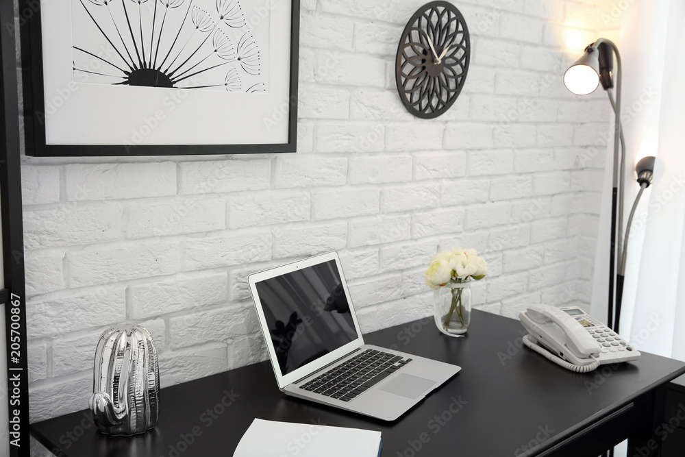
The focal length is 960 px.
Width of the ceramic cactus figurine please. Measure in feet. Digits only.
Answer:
0.3
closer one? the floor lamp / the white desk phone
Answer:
white desk phone
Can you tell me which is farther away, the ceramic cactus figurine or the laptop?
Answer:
laptop
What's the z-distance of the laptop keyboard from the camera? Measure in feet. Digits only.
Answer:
5.6
